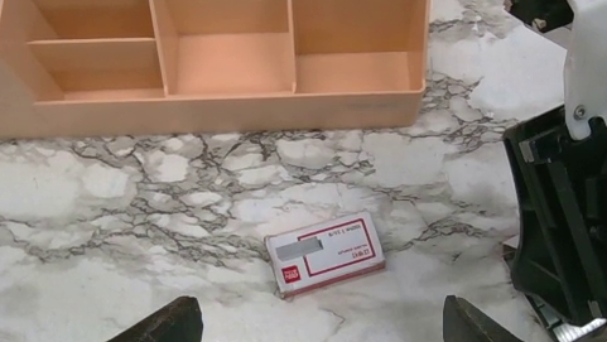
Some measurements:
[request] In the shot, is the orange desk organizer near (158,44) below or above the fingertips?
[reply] above
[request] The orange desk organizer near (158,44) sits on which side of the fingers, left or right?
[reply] left
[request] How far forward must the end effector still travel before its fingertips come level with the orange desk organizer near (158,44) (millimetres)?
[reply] approx. 217 millimetres
